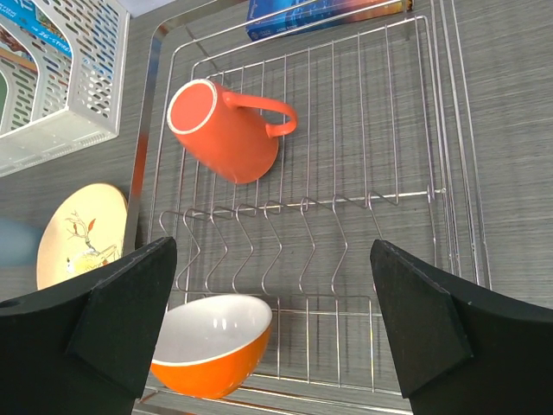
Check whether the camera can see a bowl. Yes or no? yes
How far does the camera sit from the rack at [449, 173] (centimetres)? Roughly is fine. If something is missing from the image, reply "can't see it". 32
